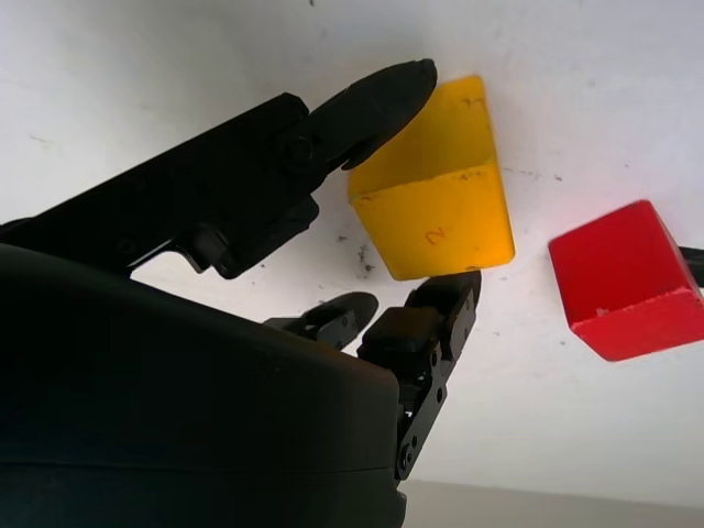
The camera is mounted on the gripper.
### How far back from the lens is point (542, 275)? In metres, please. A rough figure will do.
0.24

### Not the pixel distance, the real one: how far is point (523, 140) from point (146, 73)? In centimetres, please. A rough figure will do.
15

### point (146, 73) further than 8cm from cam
Yep.

